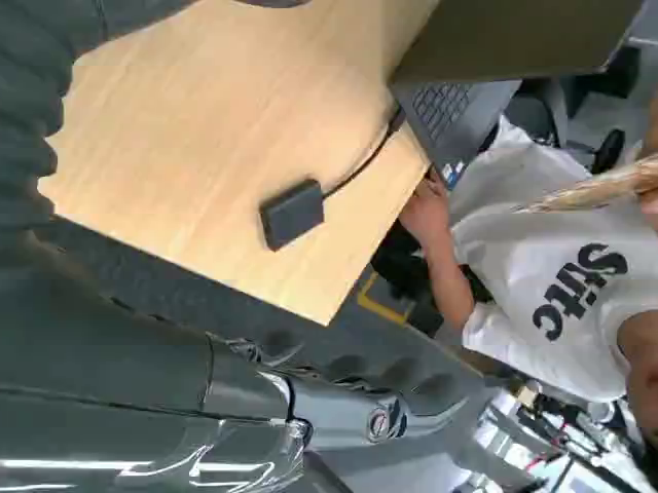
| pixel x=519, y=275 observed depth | 814 millimeters |
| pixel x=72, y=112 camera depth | 295 millimeters |
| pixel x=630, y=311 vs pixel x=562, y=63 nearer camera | pixel x=562, y=63 |
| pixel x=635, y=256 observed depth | 699 millimeters |
